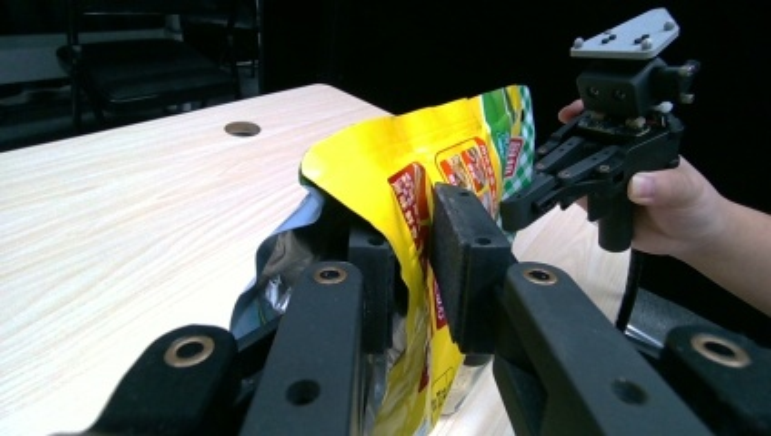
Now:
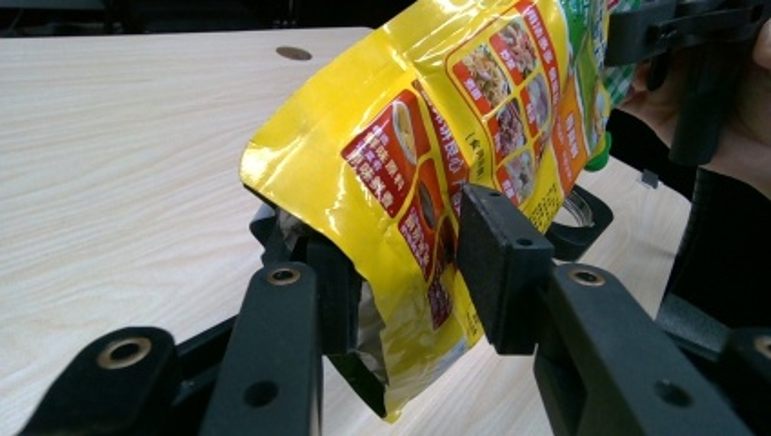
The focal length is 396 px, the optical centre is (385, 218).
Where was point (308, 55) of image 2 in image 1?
[257, 128]
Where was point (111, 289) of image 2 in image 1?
out of view
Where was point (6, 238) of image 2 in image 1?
out of view
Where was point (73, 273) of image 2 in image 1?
out of view
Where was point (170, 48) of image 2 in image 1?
[117, 145]
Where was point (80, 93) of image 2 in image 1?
[22, 216]
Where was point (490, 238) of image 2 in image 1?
on the gripper
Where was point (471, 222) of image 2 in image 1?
on the gripper
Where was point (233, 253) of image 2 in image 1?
hidden
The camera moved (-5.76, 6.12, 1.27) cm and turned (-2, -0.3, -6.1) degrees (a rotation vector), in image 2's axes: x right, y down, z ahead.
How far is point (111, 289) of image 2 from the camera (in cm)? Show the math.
Match in image 1: out of view, so can't triangulate
Depth ≈ 21.6 cm
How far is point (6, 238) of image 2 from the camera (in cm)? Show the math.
Match in image 1: out of view, so can't triangulate
Depth ≈ 22.2 cm
